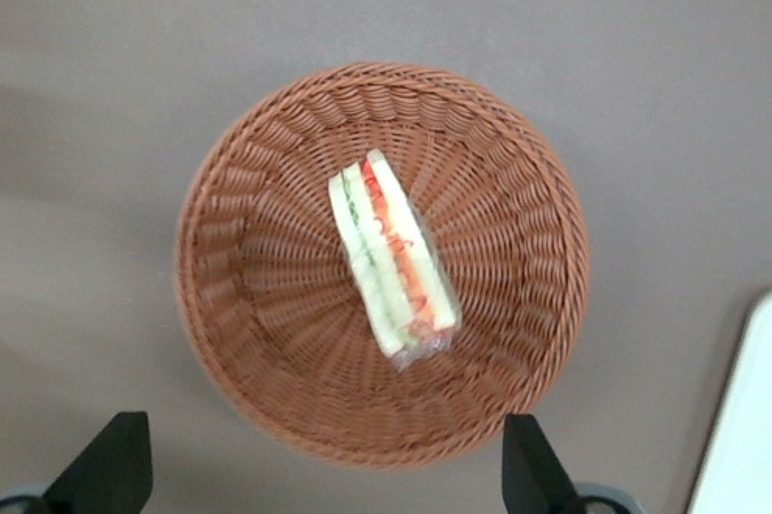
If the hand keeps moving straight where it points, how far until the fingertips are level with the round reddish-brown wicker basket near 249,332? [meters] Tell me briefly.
0.299 metres along the approach axis.

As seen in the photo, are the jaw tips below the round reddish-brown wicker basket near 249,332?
Yes.

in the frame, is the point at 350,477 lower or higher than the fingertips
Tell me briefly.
The point at 350,477 is lower in the frame.

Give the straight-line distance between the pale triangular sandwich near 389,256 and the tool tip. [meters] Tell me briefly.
Looks like 0.225 metres.

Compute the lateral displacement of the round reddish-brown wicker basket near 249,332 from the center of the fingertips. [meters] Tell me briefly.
Approximately 0.085 metres left.

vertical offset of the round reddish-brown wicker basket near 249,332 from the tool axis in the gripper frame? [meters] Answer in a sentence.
The gripper should go 0.078 metres down.

